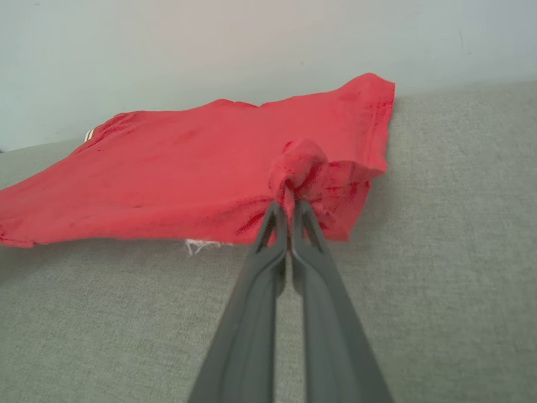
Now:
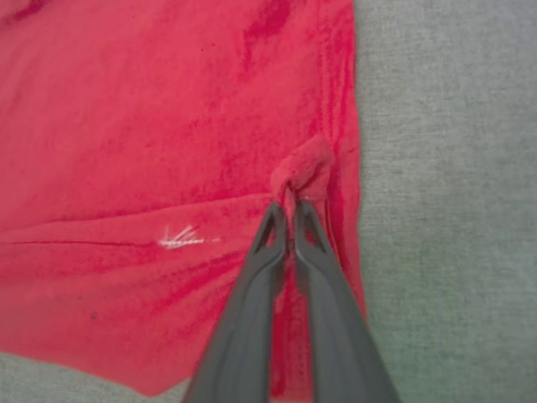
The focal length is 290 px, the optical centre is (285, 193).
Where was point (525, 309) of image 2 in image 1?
out of view
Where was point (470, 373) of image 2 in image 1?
out of view
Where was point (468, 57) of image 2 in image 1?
[512, 303]
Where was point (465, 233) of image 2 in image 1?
out of view
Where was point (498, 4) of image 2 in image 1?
[530, 255]
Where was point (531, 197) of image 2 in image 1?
out of view
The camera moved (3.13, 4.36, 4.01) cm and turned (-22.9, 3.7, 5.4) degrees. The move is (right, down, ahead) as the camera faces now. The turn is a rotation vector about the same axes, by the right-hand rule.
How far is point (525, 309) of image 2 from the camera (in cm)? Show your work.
Match in image 1: out of view, so can't triangulate
Estimated depth: about 10.0 cm
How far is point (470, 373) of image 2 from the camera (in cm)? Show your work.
Match in image 1: out of view, so can't triangulate
Estimated depth: about 10.0 cm
